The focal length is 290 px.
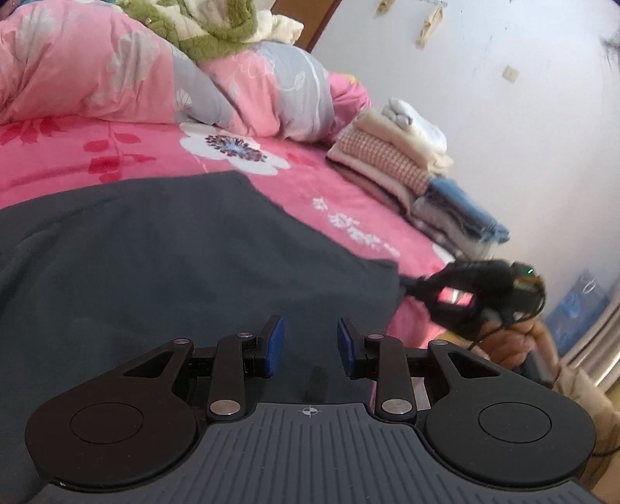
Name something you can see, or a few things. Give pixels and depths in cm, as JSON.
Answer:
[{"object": "rolled pink-and-grey quilt", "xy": [240, 93], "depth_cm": 53.1}, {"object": "dark grey garment", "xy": [162, 252], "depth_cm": 20.8}]

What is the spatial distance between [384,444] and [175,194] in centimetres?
29.6

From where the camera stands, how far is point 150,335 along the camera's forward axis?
0.151m

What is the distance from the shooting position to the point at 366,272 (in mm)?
309

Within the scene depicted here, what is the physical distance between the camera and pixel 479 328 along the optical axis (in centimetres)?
29.7

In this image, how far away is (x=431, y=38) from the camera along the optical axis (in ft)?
4.303

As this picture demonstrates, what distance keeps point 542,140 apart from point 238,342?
5.499ft

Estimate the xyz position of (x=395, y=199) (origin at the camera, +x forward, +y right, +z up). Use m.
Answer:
(0.687, 0.207, 0.138)

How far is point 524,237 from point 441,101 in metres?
0.880

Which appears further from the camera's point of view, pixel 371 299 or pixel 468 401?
pixel 371 299

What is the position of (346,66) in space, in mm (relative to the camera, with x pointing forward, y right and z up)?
(1704, 243, 1304)

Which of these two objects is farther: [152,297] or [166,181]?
[166,181]

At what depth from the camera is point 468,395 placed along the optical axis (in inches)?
2.38

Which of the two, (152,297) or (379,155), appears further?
(379,155)

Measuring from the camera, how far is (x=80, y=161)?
0.844 feet

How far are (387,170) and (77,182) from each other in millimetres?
627

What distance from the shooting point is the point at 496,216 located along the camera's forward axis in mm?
1286

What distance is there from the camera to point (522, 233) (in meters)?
1.207
